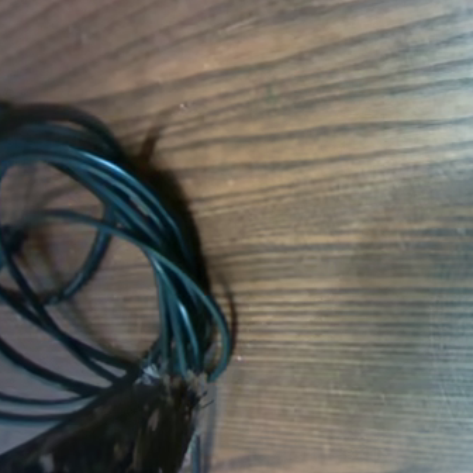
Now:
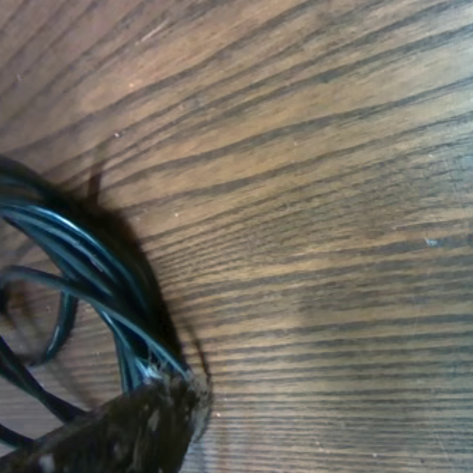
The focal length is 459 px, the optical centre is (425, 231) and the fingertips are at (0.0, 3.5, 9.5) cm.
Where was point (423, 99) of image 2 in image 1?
out of view
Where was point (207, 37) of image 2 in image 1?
[291, 39]
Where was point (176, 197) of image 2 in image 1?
[233, 167]
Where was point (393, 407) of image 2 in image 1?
[406, 358]
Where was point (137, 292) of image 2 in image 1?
[182, 245]
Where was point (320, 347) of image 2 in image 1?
[349, 305]
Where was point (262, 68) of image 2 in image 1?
[337, 73]
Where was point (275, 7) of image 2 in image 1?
[358, 28]
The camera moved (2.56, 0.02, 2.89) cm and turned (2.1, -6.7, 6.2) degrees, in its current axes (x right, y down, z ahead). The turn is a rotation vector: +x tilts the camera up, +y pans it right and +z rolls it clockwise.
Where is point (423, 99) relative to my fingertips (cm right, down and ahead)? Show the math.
Same point in image 1: out of view, so can't triangulate
Estimated depth: about 9.9 cm
Right of the camera = (x - centre x) * depth / focal length = (423 - 425) * 9.9 / 459 = 0.0 cm
Down from the camera = (y - centre y) * depth / focal length = (99 - 231) * 9.9 / 459 = -2.8 cm
Offset = (right, down, depth) - fingertips = (0.0, -2.8, 9.9) - (0.0, 3.5, 9.5) = (0.0, -6.3, 0.4) cm
Would closing now pinch that exact spot? no
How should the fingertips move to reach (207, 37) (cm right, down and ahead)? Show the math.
Same point in image 1: (291, 39)
Lens distortion: small
With the camera's turn undone = (291, 39) rotated by (-2.1, 6.7, -6.2) degrees = (331, 76)
Shift in x = 331 - 207 = 124 px
Pixels from centre = 331 - 425 = -94 px
Depth = (focal length * move right - pixels from centre * move ahead) / shift = (459 * 2.56 - (-94) * 2.89) / 124 = (1175.04 - (-271.66)) / 124 = 1446.7 / 124 = 11.7 cm
Right of the camera = (x - centre x) * depth / focal length = (207 - 425) * 11.7 / 459 = -5.6 cm
Down from the camera = (y - centre y) * depth / focal length = (37 - 231) * 11.7 / 459 = -4.9 cm
Offset = (right, down, depth) - fingertips = (-5.6, -4.9, 11.7) - (0.0, 3.5, 9.5) = (-5.6, -8.4, 2.2) cm
Would closing now pinch that exact spot? no
